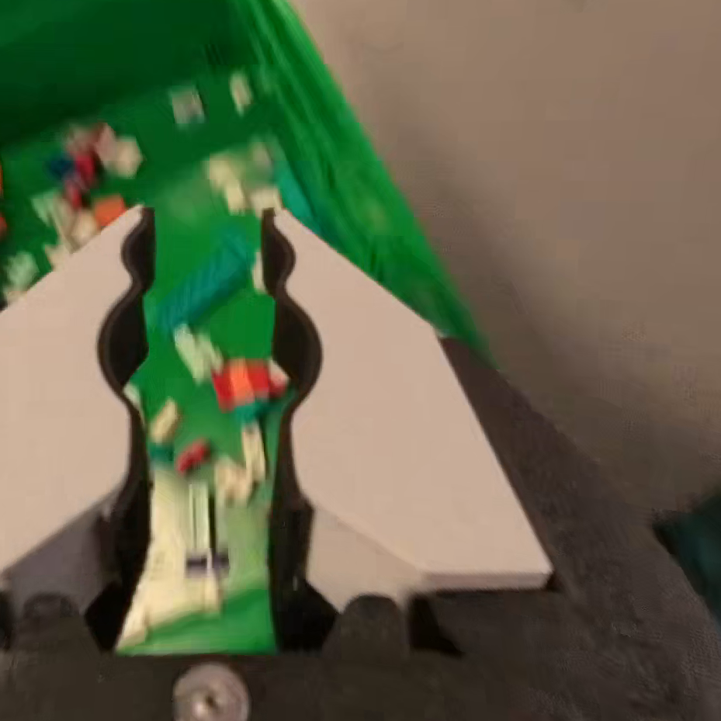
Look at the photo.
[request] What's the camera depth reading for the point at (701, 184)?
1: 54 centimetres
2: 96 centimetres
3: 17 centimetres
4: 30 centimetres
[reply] 4
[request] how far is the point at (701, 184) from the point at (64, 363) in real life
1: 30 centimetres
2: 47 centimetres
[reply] 1
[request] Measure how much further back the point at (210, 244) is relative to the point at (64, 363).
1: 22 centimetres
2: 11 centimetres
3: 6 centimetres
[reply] 1
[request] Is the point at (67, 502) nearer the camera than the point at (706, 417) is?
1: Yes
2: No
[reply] 1
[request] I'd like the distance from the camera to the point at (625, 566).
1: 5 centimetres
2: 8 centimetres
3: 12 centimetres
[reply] 2
